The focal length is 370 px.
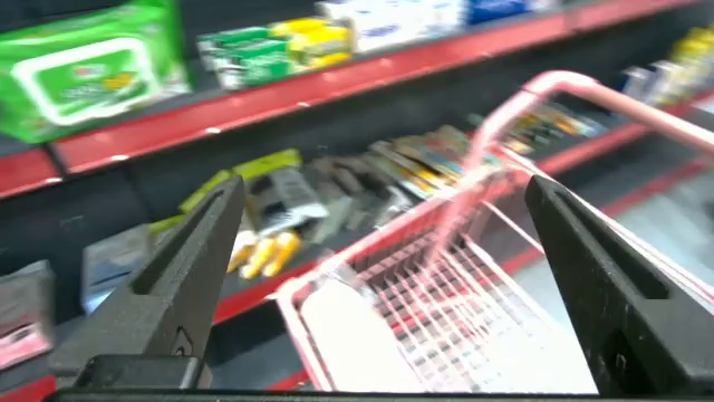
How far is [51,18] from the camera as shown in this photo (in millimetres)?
597

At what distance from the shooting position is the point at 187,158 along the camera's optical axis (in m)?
0.809

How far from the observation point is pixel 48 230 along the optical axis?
0.760 meters

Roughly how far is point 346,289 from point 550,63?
1059 millimetres

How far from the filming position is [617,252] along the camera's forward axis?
0.089m

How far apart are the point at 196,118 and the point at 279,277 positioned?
0.397 metres

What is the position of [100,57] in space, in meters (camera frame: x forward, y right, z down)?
(0.409, -0.286, -0.163)

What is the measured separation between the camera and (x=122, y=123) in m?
0.458

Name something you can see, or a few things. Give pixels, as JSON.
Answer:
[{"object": "cart", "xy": [446, 302]}]

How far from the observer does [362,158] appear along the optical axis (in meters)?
0.985

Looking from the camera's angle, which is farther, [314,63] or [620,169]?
[620,169]

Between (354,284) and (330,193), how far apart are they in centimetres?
37.3

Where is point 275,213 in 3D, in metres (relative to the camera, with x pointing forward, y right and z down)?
(0.771, -0.169, 0.025)

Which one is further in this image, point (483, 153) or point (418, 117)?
point (418, 117)

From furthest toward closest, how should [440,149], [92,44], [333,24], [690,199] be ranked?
[690,199] → [440,149] → [333,24] → [92,44]

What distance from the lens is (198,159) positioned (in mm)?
821

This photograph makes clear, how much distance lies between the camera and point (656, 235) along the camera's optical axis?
133.2 centimetres

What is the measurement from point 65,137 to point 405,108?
2.532 ft
